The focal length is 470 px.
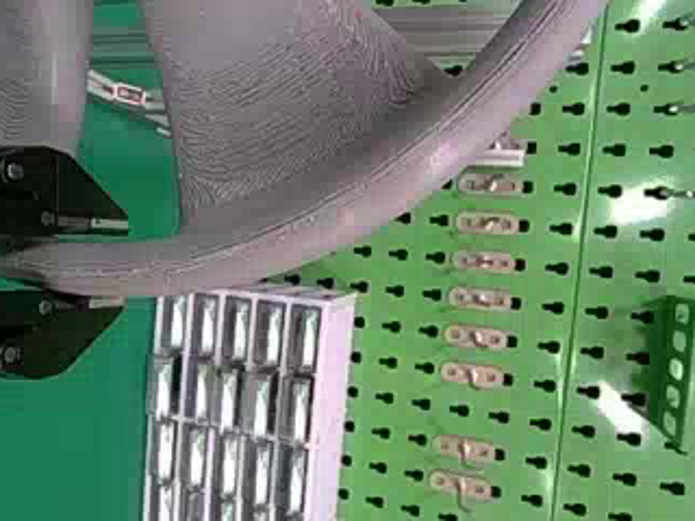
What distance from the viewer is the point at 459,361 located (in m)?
0.631

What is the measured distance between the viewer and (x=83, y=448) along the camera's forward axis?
1.553 ft

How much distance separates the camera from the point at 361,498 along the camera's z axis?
660 mm

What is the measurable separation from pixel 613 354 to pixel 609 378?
0.030 m

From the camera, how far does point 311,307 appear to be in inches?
20.38

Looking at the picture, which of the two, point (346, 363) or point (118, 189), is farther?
point (346, 363)

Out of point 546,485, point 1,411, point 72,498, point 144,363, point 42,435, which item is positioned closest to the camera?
point 1,411

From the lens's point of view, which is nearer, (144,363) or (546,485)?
(144,363)

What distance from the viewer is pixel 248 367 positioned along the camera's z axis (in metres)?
0.528

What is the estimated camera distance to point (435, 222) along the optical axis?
25.50 inches

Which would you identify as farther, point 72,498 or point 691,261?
point 691,261

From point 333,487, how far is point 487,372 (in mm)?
260

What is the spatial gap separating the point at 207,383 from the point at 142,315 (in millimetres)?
114

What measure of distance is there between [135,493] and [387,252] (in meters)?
0.449

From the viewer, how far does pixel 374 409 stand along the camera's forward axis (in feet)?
2.155

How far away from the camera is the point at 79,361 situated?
460 mm

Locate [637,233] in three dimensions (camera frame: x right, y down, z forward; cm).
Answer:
(34.8, -3.3, 58.8)

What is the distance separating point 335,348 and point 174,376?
19.6cm

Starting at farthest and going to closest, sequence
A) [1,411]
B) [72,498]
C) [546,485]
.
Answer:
[546,485] > [72,498] > [1,411]

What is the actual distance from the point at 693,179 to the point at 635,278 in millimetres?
132

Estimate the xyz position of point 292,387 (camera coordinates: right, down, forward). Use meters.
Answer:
(-0.062, 0.141, 0.514)

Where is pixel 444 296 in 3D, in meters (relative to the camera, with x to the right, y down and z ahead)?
(0.127, 0.048, 0.637)

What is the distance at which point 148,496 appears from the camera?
56.5cm
